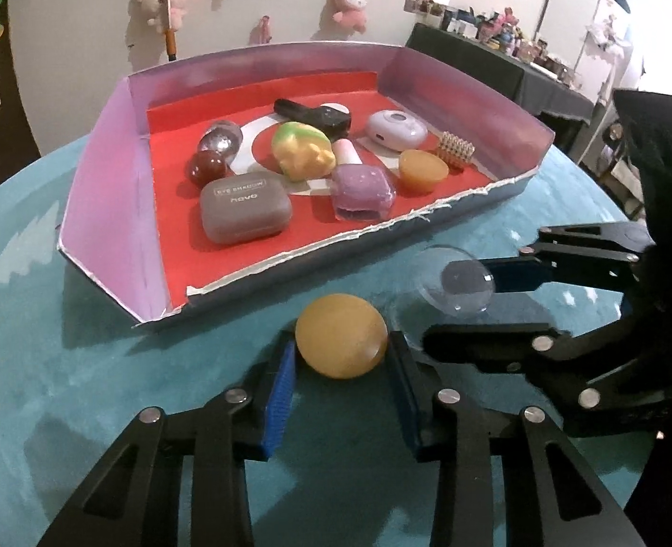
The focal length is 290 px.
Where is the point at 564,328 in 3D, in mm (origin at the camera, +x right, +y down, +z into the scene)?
(150, 37, 148)

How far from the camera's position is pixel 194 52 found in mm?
791

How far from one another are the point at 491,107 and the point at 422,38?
4.395ft

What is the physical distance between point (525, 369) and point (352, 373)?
6.5 cm

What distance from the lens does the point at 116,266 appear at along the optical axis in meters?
0.10

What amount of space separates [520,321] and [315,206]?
0.14m

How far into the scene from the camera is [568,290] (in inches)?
6.58

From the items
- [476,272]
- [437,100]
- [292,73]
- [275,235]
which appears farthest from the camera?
[437,100]

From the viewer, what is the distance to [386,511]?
89 mm

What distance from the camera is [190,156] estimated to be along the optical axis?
0.20m

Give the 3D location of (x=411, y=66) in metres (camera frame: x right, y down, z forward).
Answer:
(0.090, -0.246, 0.277)

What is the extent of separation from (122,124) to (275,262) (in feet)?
0.58

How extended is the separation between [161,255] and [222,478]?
13.1 centimetres

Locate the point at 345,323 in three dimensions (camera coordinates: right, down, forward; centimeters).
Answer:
(0.4, 2.0, 11.8)

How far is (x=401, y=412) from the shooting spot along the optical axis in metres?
0.09

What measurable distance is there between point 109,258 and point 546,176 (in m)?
0.40

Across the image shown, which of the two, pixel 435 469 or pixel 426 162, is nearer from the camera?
pixel 435 469

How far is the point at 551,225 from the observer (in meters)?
0.21

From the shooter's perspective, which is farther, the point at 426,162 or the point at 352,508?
the point at 426,162

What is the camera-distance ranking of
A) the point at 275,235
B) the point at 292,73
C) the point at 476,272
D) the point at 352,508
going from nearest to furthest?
the point at 352,508 < the point at 476,272 < the point at 275,235 < the point at 292,73

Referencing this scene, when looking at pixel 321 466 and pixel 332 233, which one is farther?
pixel 332 233

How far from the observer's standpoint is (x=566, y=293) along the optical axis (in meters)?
0.17

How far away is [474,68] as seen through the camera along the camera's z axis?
0.92 metres
